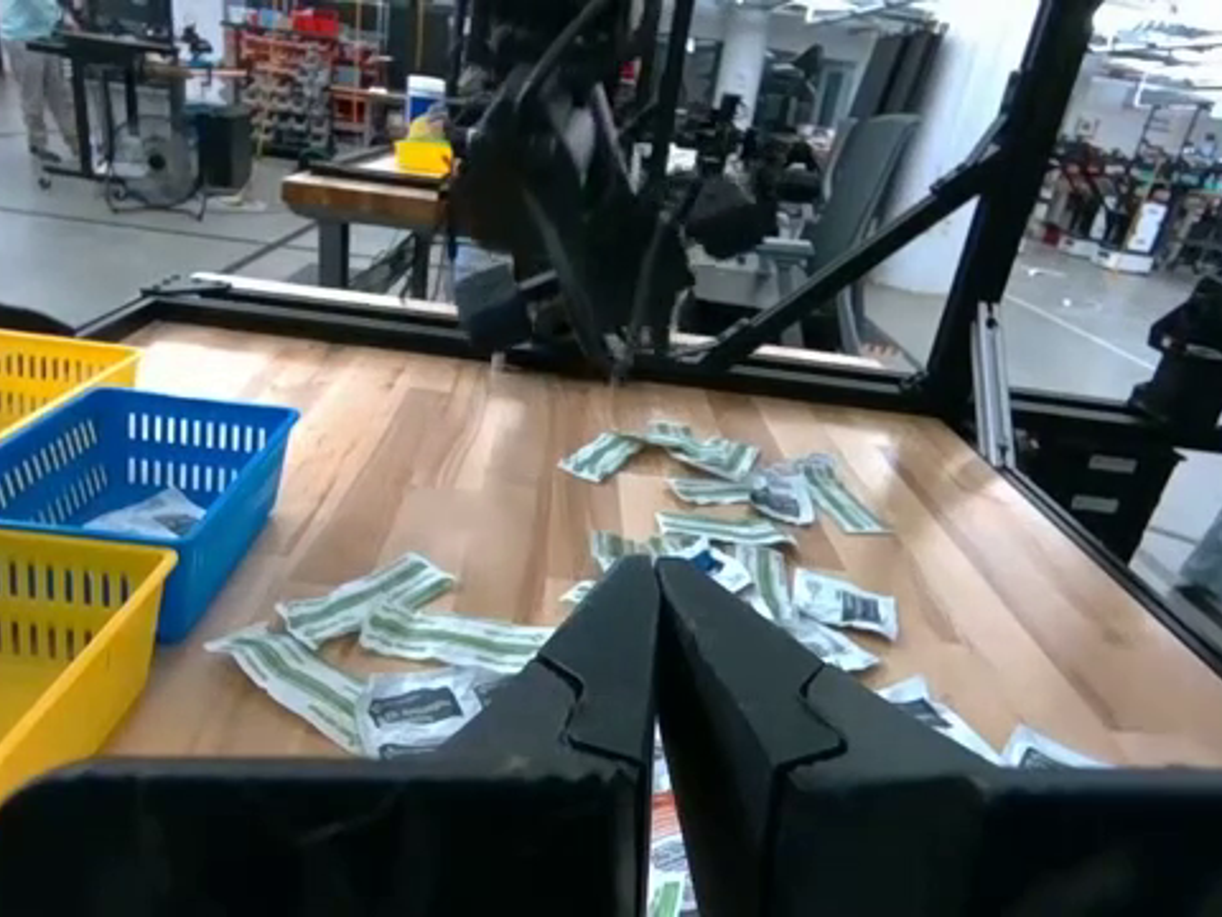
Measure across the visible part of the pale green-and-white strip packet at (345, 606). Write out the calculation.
True span ~ 8.1 cm
Edges: (289, 628), (439, 570)
Apparent span = sqrt((439 - 289)**2 + (628 - 570)**2) = 161 px
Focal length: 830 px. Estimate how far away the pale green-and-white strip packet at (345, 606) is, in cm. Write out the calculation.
Depth = focal length * true span / apparent span = 830 * 8.1 / 161 = 41.8 cm
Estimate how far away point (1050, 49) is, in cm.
64.3
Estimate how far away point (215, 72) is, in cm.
431.3
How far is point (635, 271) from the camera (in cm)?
43.3
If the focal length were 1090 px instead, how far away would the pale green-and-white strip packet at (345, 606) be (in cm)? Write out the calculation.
Depth = focal length * true span / apparent span = 1090 * 8.1 / 161 = 54.8 cm
